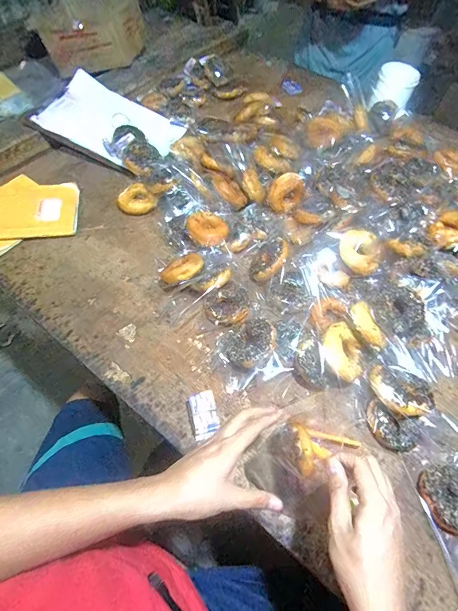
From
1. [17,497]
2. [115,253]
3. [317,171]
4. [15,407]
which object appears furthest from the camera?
[15,407]

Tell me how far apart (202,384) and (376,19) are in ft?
4.04

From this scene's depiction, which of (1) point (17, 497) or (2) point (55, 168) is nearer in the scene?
(1) point (17, 497)

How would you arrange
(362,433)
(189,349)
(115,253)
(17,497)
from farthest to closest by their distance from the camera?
(115,253)
(189,349)
(362,433)
(17,497)

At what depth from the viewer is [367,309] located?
59.1 centimetres

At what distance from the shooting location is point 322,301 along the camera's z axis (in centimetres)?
65.1

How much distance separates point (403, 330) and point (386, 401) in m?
0.13

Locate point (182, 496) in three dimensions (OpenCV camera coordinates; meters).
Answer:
(-0.049, 0.203, 0.366)

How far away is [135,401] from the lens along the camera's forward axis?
0.57 meters

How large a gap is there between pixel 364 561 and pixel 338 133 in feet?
2.83

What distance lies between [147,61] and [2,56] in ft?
1.49

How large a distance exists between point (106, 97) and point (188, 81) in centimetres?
26.3

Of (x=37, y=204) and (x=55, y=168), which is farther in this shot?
(x=55, y=168)

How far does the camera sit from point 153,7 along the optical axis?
134.2 centimetres

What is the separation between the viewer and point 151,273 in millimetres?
706

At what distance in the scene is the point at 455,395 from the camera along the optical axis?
23.44 inches

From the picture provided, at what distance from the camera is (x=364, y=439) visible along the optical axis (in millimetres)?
543

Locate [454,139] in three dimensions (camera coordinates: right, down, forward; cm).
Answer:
(67.1, -49.4, 102.7)

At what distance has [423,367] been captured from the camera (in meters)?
0.58

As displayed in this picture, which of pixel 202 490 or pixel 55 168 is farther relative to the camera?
pixel 55 168

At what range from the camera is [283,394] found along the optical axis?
57.5 centimetres

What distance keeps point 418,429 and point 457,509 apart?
10.8 cm

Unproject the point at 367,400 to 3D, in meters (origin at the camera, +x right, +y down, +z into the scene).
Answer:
(0.224, 0.154, 0.560)
